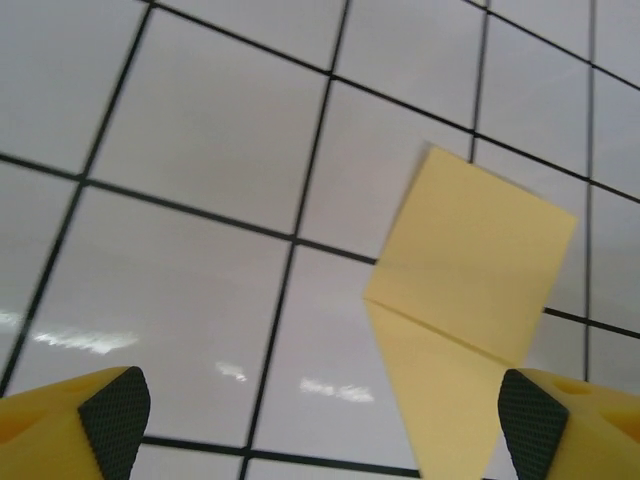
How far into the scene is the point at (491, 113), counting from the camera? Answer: 261 mm
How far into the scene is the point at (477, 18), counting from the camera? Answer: 274 mm
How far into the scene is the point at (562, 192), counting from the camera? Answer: 268 mm
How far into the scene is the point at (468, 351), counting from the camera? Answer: 220 mm
